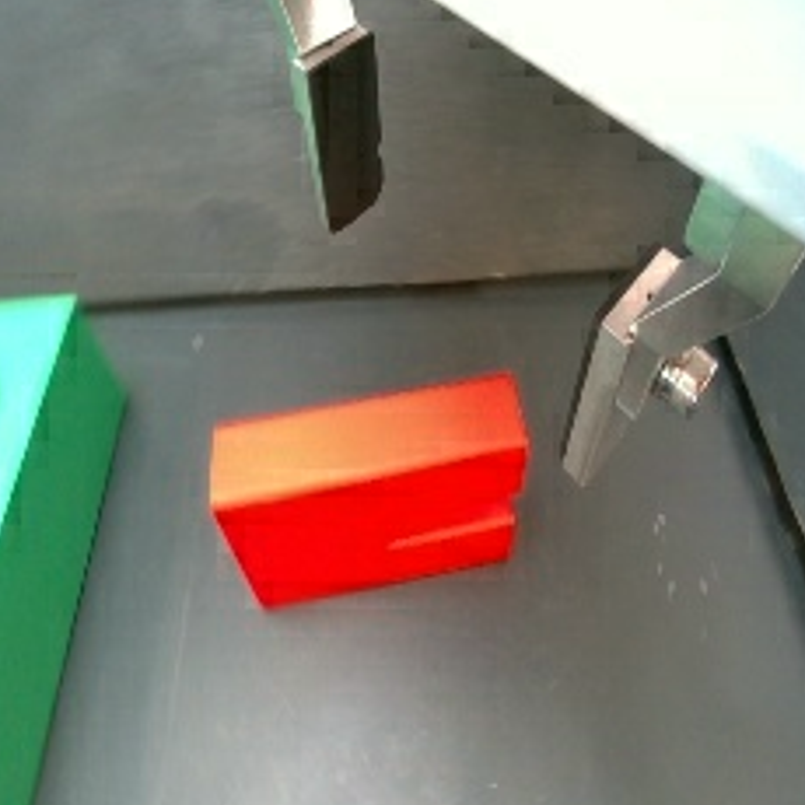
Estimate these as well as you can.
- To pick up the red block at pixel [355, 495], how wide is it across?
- About 63mm.
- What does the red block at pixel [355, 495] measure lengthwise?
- About 99mm.
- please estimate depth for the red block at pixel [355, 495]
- About 176mm.
